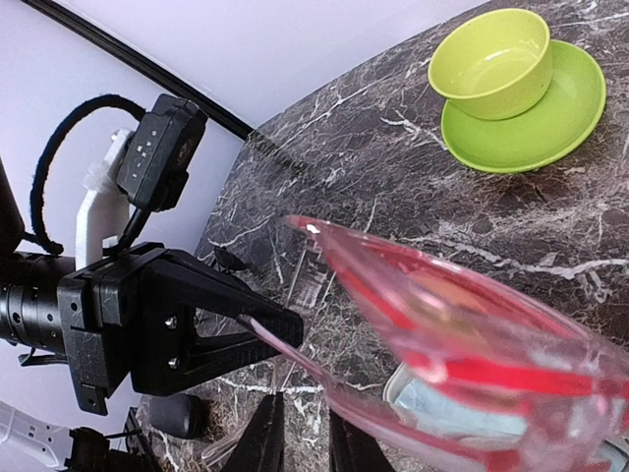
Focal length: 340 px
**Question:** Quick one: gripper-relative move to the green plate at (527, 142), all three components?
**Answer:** Right by 167 millimeters, up by 61 millimeters, forward by 159 millimeters.

